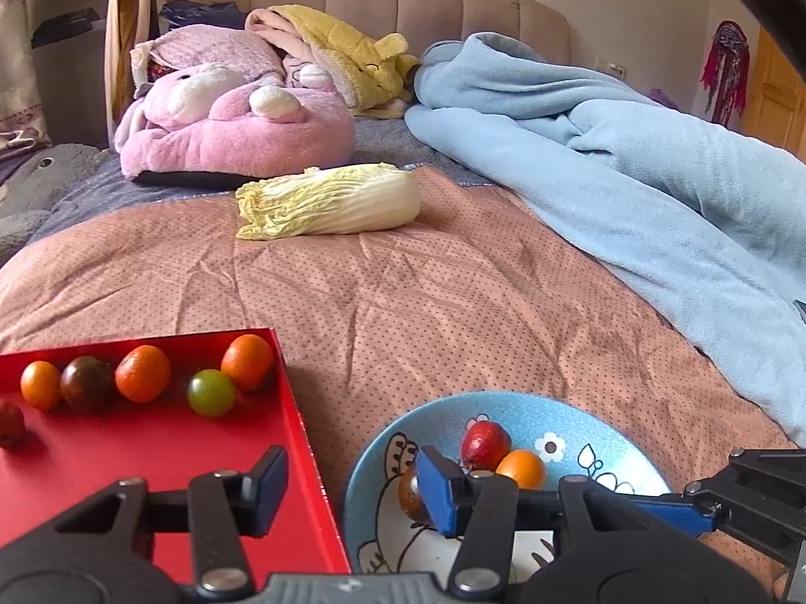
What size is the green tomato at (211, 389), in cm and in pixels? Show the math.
True size ≈ 3.0 cm
Edge pixels: (211, 369), (211, 417)
Size in pixels = 417 - 369 = 48 px
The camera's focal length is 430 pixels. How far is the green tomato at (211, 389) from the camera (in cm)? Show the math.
Depth = focal length · true size / size in pixels = 430 · 3.0 / 48 = 26.9 cm
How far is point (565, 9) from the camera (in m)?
1.54
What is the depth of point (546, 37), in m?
1.58
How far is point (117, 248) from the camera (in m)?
0.42
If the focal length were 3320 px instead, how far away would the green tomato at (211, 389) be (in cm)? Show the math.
Depth = focal length · true size / size in pixels = 3320 · 3.0 / 48 = 207.5 cm
